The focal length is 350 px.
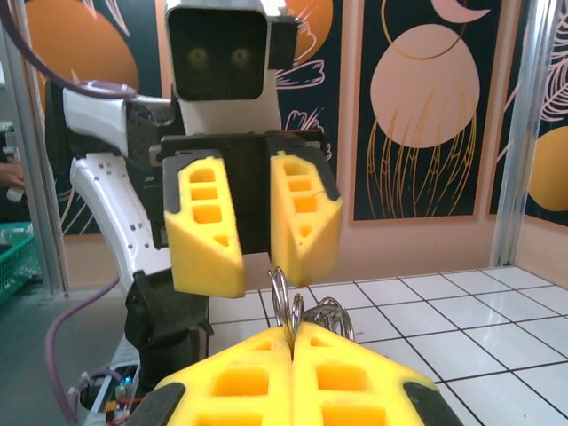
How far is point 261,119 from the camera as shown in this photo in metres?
0.187

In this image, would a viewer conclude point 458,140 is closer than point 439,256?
Yes

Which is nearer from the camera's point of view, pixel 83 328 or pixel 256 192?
pixel 256 192

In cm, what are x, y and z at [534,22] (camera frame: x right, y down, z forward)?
(53.3, -41.2, 73.9)

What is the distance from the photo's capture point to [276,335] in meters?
0.083

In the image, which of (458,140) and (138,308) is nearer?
(138,308)

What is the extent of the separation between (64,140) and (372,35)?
0.594 m

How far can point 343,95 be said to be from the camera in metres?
0.721

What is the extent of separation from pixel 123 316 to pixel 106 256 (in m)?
0.164

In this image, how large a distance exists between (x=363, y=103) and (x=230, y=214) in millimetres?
672

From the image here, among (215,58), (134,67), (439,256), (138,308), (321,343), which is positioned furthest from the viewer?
(439,256)

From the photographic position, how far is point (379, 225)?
803 mm

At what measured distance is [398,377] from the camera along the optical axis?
0.210ft

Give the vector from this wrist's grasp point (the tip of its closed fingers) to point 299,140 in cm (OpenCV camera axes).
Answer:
(0.6, -7.3, 8.5)

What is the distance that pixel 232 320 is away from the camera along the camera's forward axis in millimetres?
594

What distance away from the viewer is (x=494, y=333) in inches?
21.74

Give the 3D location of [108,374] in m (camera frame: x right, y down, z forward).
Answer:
(-0.232, 0.209, 0.460)

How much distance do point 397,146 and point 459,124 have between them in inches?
6.13

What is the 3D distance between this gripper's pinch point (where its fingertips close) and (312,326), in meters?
0.009

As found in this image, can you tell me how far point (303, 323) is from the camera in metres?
0.089

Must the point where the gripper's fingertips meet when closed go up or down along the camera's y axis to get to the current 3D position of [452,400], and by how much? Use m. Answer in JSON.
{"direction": "down", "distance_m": 0.186}

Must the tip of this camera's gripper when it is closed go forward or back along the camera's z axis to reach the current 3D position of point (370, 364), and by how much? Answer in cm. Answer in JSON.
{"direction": "back", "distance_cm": 2.3}

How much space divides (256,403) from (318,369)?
16 mm

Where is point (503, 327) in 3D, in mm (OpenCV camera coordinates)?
(360, 181, 569)

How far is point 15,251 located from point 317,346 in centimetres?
74.4

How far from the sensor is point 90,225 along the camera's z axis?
693mm

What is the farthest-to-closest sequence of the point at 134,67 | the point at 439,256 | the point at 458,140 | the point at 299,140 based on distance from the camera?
the point at 439,256 > the point at 458,140 > the point at 134,67 > the point at 299,140
